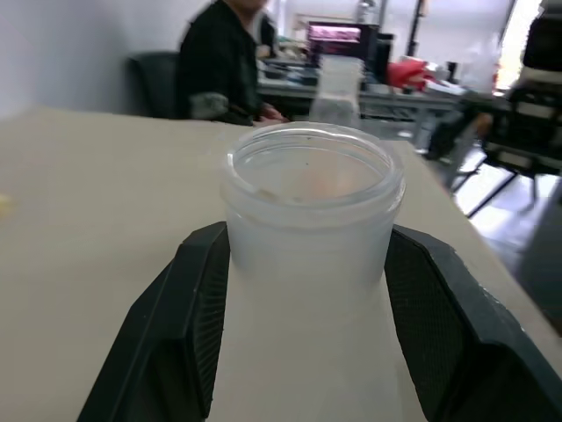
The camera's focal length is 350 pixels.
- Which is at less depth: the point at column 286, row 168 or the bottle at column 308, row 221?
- The bottle at column 308, row 221.
